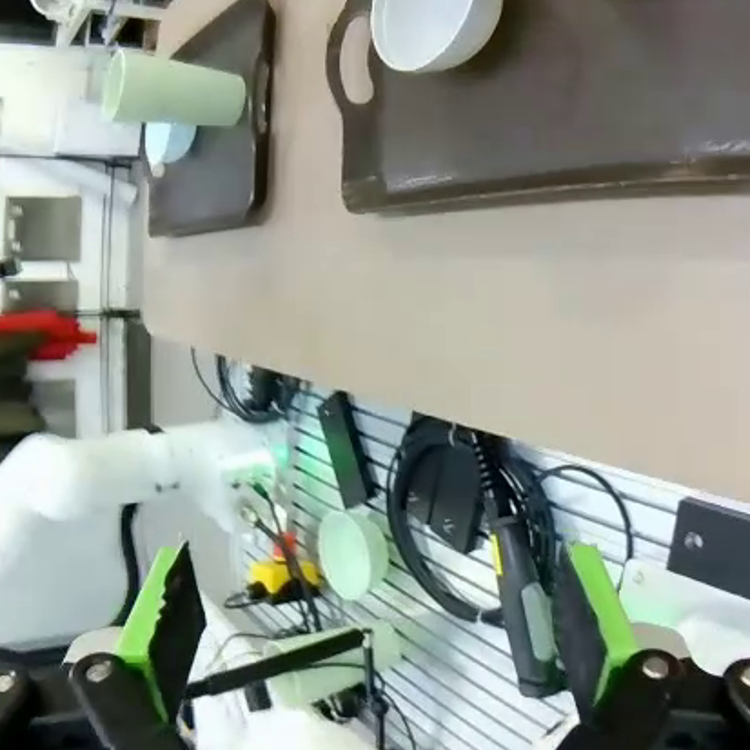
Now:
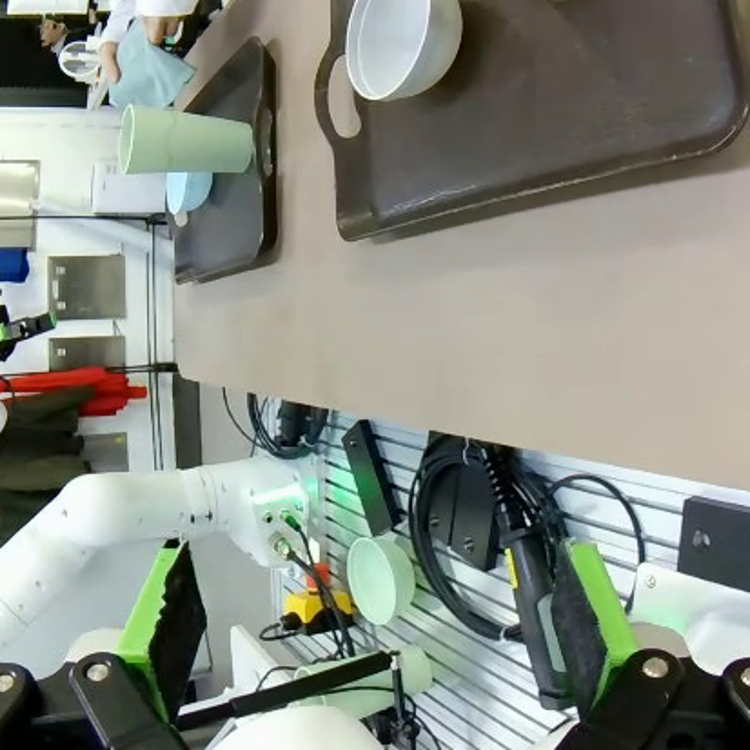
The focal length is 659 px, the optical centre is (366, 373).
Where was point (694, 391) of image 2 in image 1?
[723, 408]
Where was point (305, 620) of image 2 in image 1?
[272, 590]
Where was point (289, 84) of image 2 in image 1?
[292, 40]
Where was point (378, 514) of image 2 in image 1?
[352, 487]
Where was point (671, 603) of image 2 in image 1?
[658, 600]
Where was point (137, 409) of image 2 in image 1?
[86, 355]
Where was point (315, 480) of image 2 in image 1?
[284, 446]
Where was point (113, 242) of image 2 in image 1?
[71, 183]
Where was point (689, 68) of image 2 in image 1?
[749, 85]
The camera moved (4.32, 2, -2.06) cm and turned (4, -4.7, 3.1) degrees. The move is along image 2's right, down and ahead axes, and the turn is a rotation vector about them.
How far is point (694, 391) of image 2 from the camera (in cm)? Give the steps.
Same point in image 1: (723, 408)
Lens distortion: too large to triangulate
Estimated depth ≈ 31.8 cm
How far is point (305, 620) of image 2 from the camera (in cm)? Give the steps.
Same point in image 1: (272, 590)
Lens distortion: too large to triangulate
Estimated depth ≈ 91.5 cm
